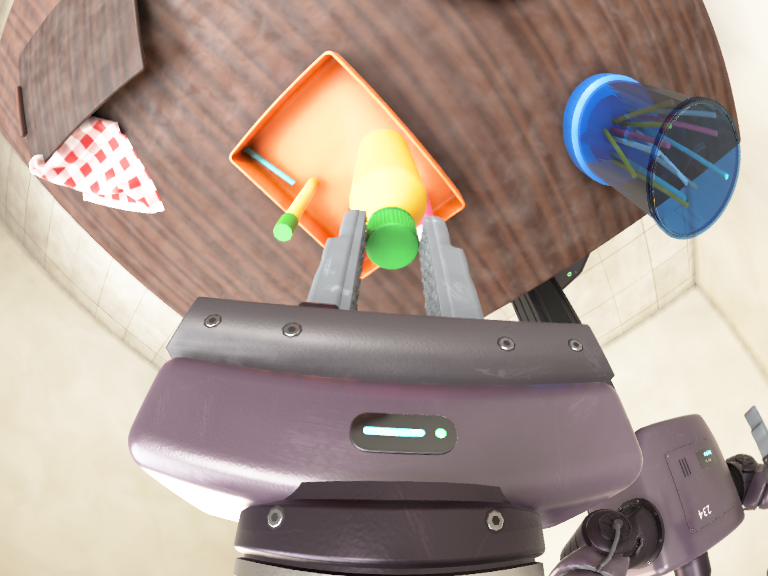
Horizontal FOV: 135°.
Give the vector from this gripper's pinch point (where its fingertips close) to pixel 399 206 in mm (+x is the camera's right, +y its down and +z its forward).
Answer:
(4, -17, 20)

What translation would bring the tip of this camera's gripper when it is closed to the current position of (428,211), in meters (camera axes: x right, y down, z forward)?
(0.056, -0.075, 0.272)

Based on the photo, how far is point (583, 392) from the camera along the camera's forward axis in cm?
6.1

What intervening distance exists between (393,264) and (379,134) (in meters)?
0.170

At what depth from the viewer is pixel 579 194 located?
0.489 meters

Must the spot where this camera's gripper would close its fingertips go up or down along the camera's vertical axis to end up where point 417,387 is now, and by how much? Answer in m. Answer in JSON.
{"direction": "down", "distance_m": 0.049}

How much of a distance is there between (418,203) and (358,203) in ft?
0.121

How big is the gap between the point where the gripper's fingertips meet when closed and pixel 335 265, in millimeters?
55

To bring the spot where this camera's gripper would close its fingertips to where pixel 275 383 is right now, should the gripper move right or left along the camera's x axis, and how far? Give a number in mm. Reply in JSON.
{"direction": "left", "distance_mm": 26}

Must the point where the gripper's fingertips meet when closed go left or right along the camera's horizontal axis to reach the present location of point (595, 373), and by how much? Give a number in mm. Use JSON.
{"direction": "right", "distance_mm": 47}

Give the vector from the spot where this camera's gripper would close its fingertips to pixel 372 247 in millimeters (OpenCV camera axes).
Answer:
(-11, 8, 3)

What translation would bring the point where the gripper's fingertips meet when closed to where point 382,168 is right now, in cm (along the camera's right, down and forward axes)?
(-0.6, -4.5, 3.2)

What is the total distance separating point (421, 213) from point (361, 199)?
3.9 cm

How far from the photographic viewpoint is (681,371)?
50.34 inches

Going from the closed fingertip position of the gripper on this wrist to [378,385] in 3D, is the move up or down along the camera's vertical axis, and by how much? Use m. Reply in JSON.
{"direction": "down", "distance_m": 0.048}

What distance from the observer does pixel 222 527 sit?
1774 mm

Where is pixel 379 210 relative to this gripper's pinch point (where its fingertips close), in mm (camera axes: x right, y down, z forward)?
(-7, -13, 12)

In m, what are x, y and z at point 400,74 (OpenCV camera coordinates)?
(0.023, -0.303, 0.394)

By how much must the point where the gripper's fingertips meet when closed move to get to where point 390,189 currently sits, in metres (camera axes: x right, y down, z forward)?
(-0.001, -0.029, 0.024)

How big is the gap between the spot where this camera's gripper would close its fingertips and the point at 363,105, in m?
0.351
